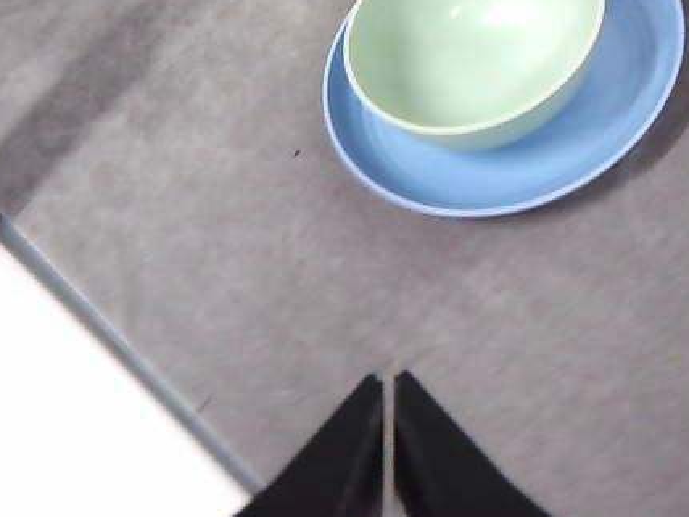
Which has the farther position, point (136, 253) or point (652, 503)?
point (136, 253)

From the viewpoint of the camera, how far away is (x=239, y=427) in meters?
0.39

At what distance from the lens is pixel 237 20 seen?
51.8 centimetres

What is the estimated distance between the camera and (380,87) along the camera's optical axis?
391mm

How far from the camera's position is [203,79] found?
507 mm

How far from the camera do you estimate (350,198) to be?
42.4cm

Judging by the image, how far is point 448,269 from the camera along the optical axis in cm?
38.3

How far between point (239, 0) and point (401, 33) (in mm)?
170

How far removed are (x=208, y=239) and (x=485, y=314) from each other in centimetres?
18.1

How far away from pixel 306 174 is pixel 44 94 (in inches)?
9.89

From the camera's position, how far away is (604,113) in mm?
374

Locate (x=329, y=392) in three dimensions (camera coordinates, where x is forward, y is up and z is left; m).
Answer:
(0.381, -0.069, 0.008)

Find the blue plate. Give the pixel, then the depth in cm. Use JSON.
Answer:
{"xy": [630, 79], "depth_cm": 37.4}

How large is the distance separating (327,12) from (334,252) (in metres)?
0.18

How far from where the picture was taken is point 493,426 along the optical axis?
1.124ft

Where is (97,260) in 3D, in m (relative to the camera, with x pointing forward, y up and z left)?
(0.478, -0.001, 0.158)

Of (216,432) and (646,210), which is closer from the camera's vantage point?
(646,210)

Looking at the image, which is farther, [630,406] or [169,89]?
[169,89]
